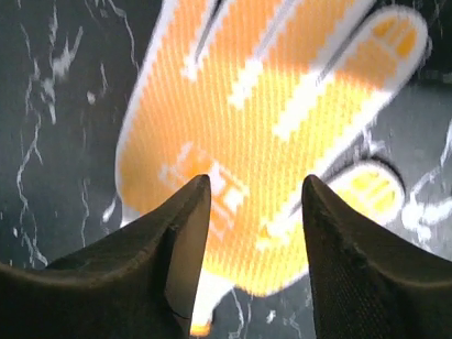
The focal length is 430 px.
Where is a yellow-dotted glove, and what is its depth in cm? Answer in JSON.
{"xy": [256, 89], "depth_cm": 20.6}
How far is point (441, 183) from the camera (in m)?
0.195
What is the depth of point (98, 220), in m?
0.274
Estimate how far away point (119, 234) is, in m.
0.090
